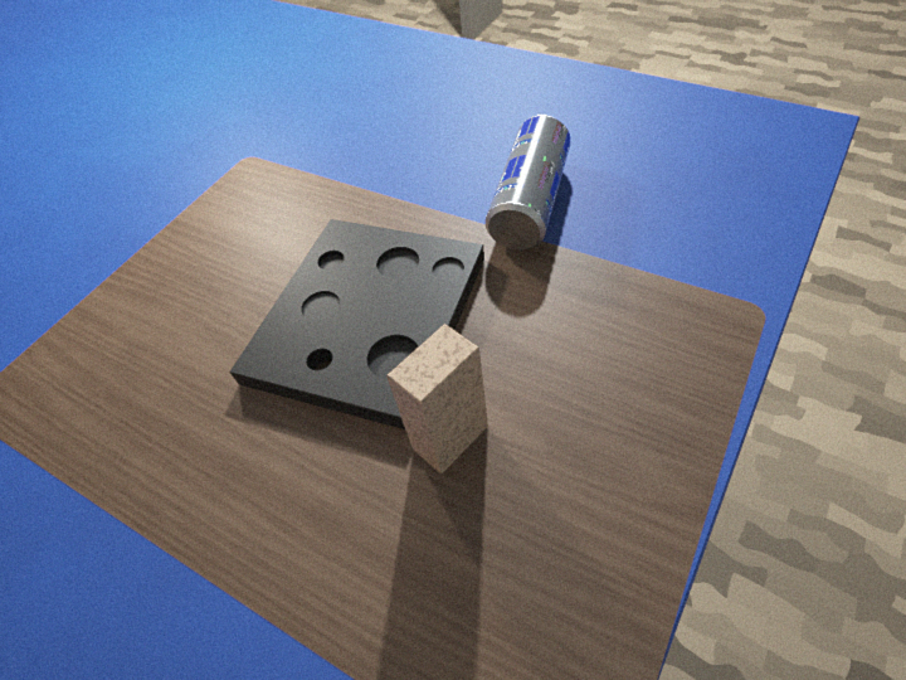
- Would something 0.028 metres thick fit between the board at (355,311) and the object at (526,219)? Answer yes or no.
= No.
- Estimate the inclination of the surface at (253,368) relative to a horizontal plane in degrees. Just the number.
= 0
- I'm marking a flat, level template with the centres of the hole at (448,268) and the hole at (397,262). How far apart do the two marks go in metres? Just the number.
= 0.045
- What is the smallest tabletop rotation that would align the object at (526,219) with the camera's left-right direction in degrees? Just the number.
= 73
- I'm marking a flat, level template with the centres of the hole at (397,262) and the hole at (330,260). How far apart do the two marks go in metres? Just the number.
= 0.061
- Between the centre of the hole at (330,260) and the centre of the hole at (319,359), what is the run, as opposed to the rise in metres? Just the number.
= 0.106
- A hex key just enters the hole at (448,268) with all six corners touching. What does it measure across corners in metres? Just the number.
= 0.027
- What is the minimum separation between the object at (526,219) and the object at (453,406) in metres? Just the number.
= 0.160
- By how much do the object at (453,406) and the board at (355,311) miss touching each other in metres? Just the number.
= 0.011
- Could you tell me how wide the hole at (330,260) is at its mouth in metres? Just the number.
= 0.024
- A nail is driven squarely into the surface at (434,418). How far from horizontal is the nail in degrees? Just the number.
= 0
